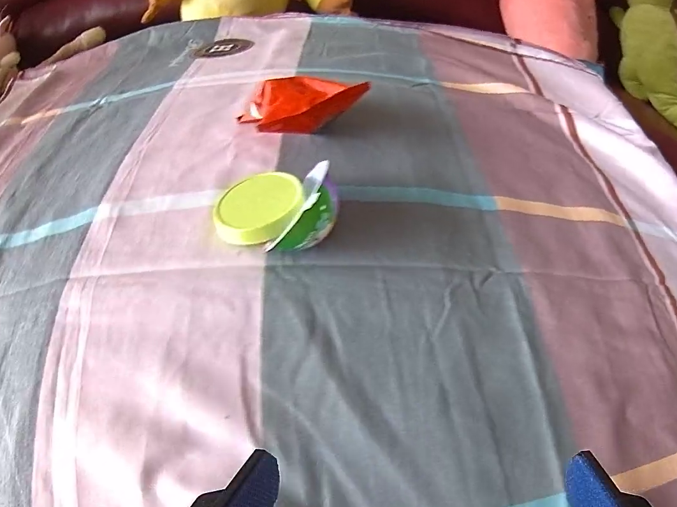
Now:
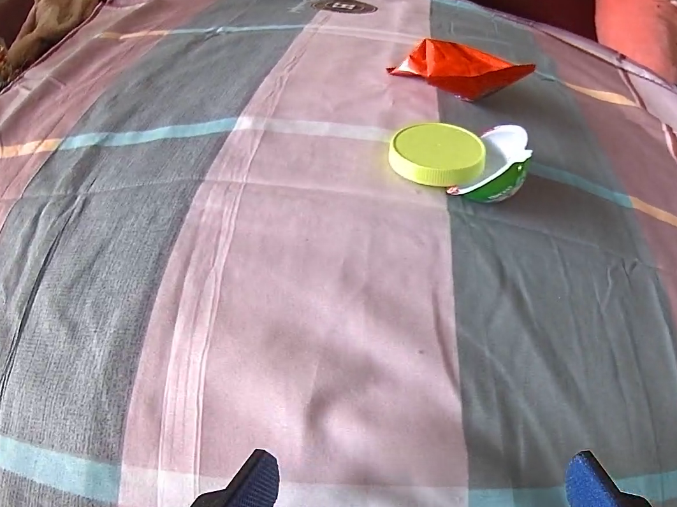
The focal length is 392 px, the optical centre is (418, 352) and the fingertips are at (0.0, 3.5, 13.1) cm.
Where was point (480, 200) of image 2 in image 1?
[293, 249]
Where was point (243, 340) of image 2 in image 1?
[96, 422]
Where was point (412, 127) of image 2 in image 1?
[241, 183]
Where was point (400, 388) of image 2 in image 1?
[211, 452]
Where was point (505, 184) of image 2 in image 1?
[306, 231]
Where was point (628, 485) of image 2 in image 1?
out of view
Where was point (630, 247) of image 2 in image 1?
[485, 256]
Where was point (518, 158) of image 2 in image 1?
[309, 203]
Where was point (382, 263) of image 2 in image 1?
[199, 335]
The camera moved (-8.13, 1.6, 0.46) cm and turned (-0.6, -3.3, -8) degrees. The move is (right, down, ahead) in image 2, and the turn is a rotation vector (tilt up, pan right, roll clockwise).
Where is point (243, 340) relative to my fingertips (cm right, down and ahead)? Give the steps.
Match in image 1: (96, 422)
Lens distortion: too large to triangulate
Estimated depth ≈ 14.5 cm
Right of the camera ≈ -7.0 cm
Down from the camera ≈ -0.5 cm
From the fingertips = (right, down, depth) − fingertips = (-7.0, -0.5, 14.5) − (0.0, 3.5, 13.1) = (-7.0, -4.0, 1.4) cm
Is that point where the fingertips would close? no
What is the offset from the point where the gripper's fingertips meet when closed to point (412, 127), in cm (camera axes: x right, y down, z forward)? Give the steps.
Match in image 1: (241, 183)
Lens distortion: too large to triangulate
Estimated depth ≈ 21.2 cm
Right of the camera ≈ -0.4 cm
Down from the camera ≈ -13.9 cm
From the fingertips = (right, down, depth) − fingertips = (-0.4, -13.9, 21.2) − (0.0, 3.5, 13.1) = (-0.4, -17.4, 8.1) cm
Is that point where the fingertips would close? no
